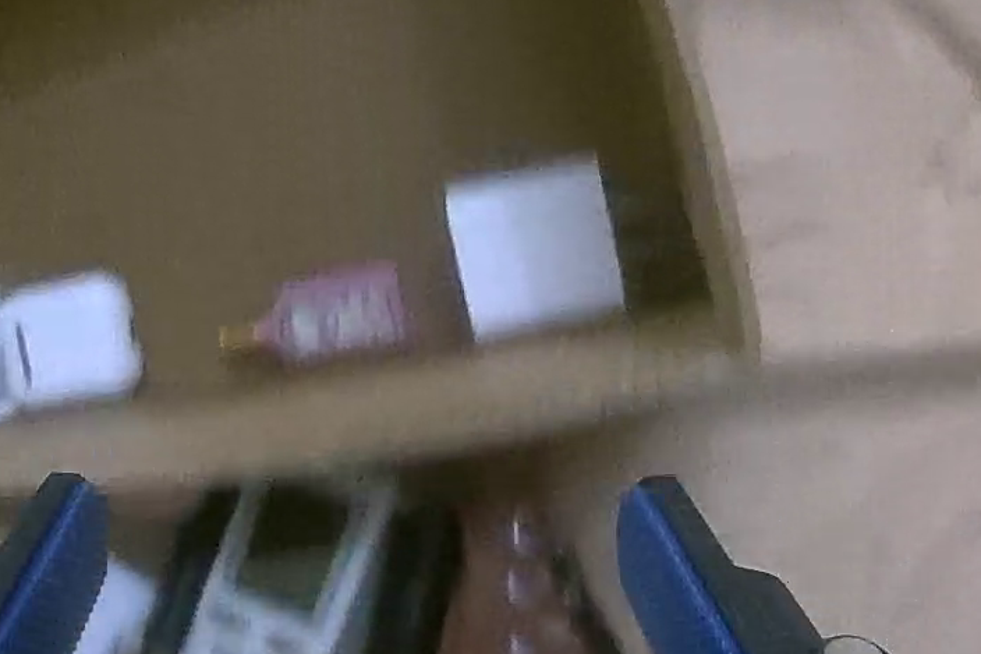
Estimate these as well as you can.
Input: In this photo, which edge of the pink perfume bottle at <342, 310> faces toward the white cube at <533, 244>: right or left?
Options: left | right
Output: right
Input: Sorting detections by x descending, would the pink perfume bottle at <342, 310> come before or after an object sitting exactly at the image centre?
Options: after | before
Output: after
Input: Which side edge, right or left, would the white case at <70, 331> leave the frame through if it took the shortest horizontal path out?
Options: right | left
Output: left
